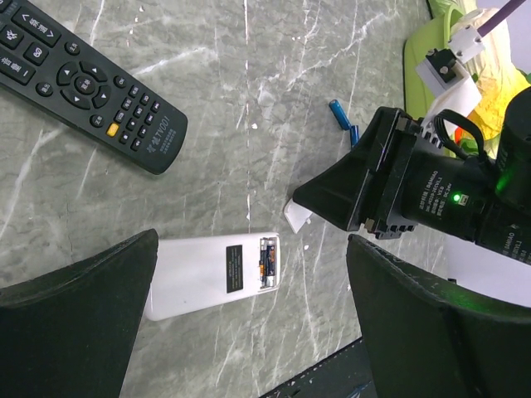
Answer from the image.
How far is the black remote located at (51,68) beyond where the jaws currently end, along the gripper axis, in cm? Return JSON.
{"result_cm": 8.1}

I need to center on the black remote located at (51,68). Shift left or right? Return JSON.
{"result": "left"}

